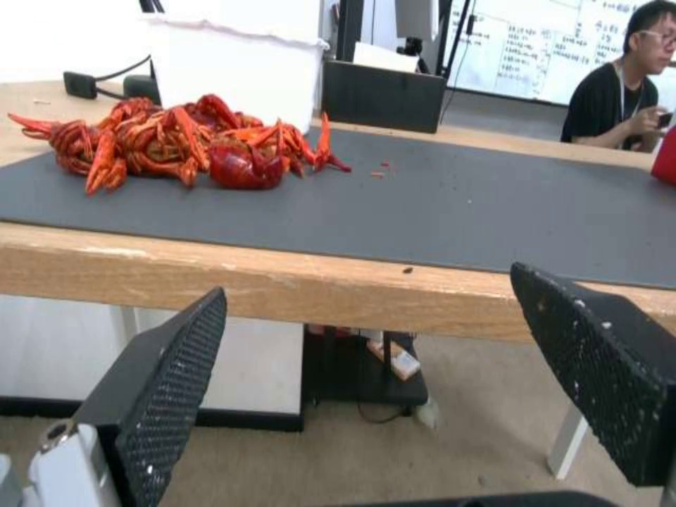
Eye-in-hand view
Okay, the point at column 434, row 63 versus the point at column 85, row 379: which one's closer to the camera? point at column 85, row 379
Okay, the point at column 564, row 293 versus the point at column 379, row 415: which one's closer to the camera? point at column 564, row 293
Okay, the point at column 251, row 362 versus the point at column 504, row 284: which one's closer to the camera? point at column 504, row 284
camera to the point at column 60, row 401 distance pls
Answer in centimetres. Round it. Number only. 103
